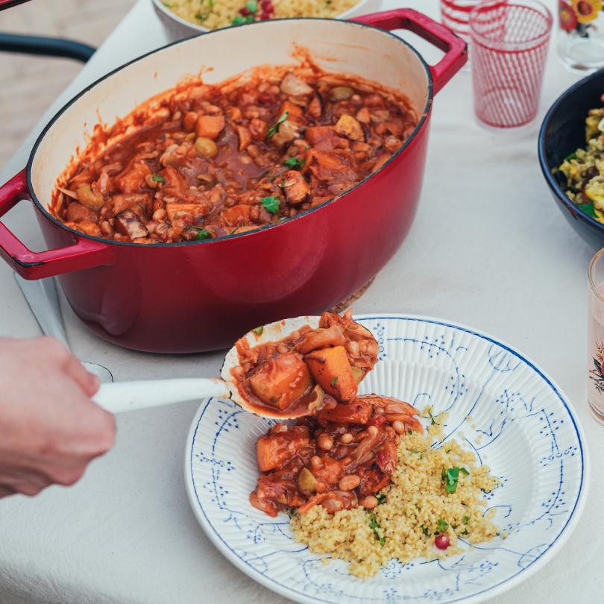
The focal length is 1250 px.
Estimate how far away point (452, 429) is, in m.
0.846
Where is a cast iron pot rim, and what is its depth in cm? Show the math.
Location: (259, 229)
Edges: (30, 190), (432, 83)
Size in pixels = sqrt((432 - 30)^2 + (190 - 83)^2) = 416 px
Actual size ≈ 29.7 cm
Depth = focal length * actual size / size in pixels = 1250 * 29.7 / 416 = 89.2 cm
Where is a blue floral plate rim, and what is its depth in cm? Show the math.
Location: (464, 599)
Edges: (195, 515), (586, 450)
Size in pixels = sqrt((586 - 195)^2 + (515 - 450)^2) = 396 px
Actual size ≈ 23.9 cm
Depth = focal length * actual size / size in pixels = 1250 * 23.9 / 396 = 75.4 cm
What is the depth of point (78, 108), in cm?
97.0
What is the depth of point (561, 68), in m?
1.151
